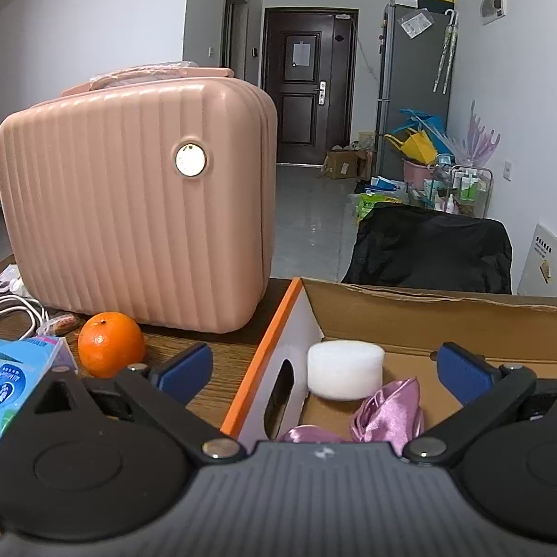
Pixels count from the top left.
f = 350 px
If you widened the canvas to add room next to the foam sponge on the side away from the orange near (x=112, y=343), which edge would you extend, right or left?
Right.
If crop_x is updated from the orange near (x=112, y=343)'s center x to the foam sponge's center x, does the crop move toward the left or right?
Right.
